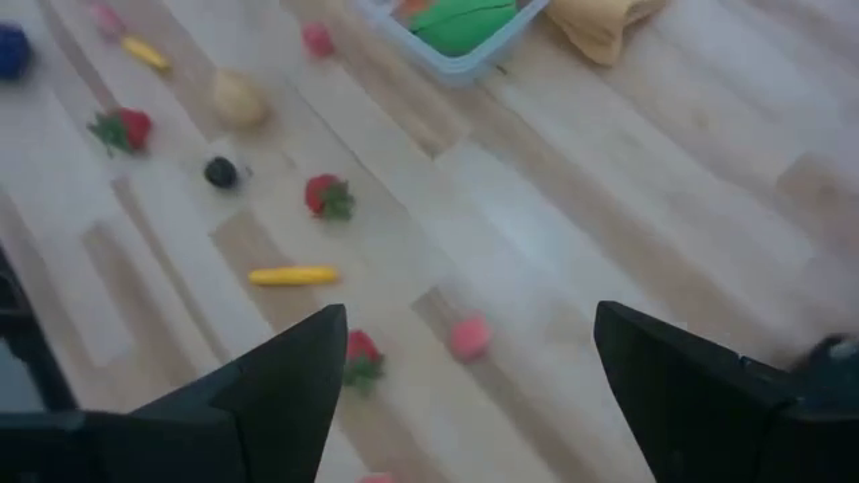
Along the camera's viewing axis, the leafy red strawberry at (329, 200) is 32.3 centimeters out.
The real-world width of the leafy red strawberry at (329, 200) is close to 3.5 centimeters.
